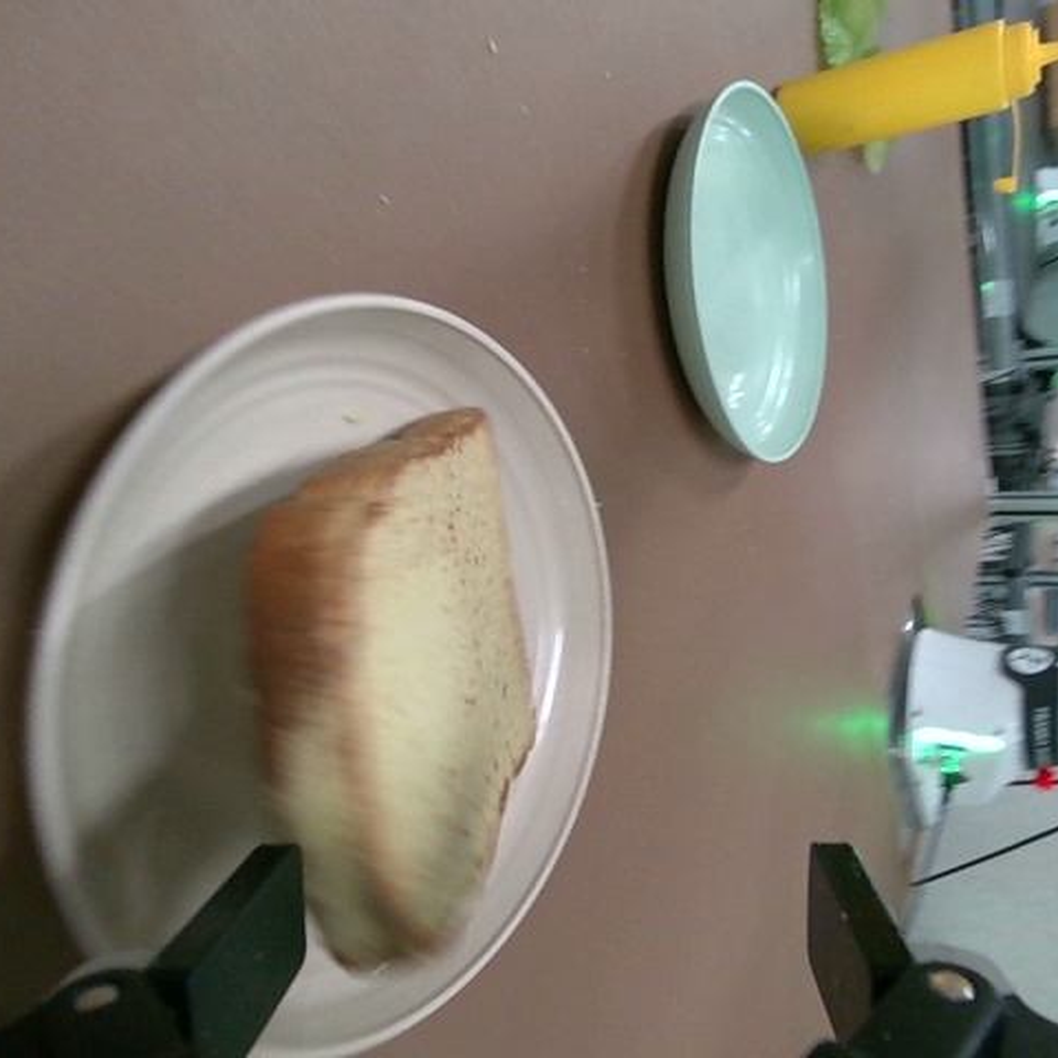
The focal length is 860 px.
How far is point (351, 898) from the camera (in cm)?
18.1
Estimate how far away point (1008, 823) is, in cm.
102.5
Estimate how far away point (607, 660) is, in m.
0.33
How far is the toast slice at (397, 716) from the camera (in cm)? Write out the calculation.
Real size ≈ 11.6 cm
Edge pixels: (358, 453), (432, 948)
Size in the image = sqrt((432 - 358)^2 + (948 - 453)^2) = 501 px
Depth = focal length * real size / size in the image = 860 * 11.6 / 501 = 19.9 cm
